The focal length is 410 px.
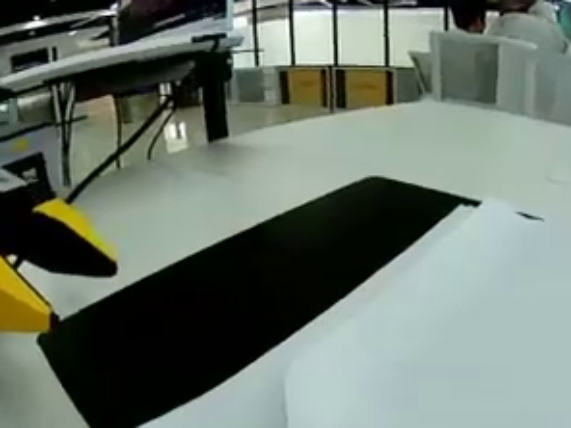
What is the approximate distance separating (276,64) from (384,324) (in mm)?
6225

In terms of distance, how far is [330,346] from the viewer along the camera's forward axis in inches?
6.41

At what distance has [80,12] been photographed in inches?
189.22

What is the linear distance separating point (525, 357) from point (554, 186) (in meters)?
0.299

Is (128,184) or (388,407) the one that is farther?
(128,184)

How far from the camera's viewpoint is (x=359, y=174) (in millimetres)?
393

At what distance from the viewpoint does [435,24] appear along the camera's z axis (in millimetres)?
4956

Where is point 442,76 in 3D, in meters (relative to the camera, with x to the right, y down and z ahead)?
(0.534, -0.496, 1.287)

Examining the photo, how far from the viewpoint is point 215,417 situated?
5.11 inches

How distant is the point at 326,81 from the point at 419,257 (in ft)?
19.060

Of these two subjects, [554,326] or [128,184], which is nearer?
[554,326]

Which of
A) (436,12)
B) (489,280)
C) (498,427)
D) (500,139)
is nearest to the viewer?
(498,427)

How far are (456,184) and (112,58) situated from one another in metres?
0.338

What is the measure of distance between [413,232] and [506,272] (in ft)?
0.240

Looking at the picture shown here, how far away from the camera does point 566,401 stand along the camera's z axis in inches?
4.50

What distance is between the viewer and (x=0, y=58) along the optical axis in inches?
172.37

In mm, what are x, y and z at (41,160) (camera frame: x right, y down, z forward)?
(-960, -244, 1401)

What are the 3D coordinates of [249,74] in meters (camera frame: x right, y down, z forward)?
(-0.552, -2.182, 6.046)

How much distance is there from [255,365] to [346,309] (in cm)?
5.4

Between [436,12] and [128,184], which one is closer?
[128,184]

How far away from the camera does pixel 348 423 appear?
0.418ft

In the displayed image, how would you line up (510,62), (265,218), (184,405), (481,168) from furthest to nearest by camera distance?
(510,62) > (481,168) > (265,218) > (184,405)

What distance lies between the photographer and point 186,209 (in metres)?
0.334
